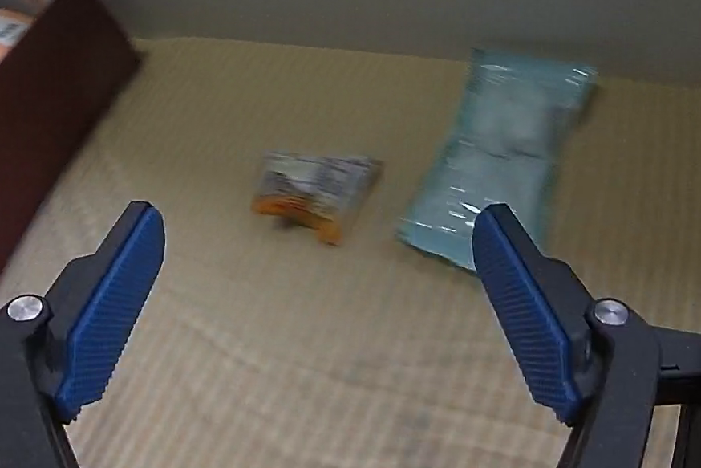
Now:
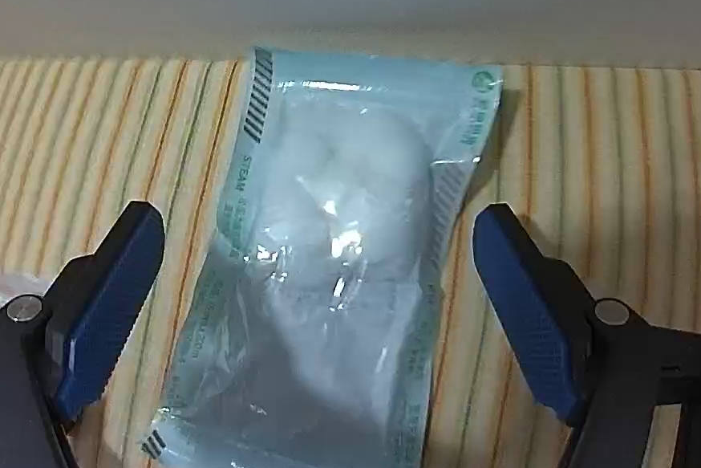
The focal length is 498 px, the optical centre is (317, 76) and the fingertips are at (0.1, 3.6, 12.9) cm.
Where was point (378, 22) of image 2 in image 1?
[539, 40]
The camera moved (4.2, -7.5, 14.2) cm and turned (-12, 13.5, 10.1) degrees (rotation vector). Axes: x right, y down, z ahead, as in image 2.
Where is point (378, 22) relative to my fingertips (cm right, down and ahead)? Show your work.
Same point in image 1: (539, 40)
Lens distortion: too large to triangulate
Depth ≈ 13.2 cm
Right of the camera = (x − centre x) × depth / focal length = (378 − 317) × 13.2 / 498 = 1.6 cm
Down from the camera = (y − centre y) × depth / focal length = (22 − 76) × 13.2 / 498 = -1.4 cm
From the fingertips = (right, down, depth) − fingertips = (1.6, -1.4, 13.2) − (0.1, 3.6, 12.9) = (1.5, -5.0, 0.3) cm
Is that point where the fingertips would close? no
